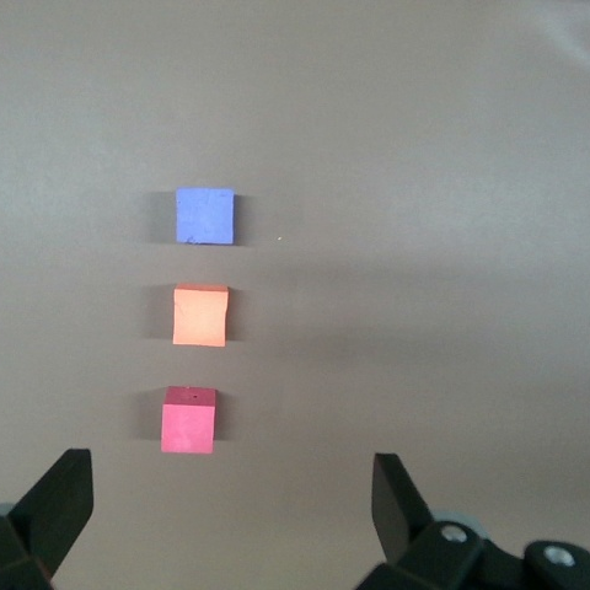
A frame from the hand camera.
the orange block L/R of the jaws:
Left
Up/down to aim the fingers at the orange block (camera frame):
Up
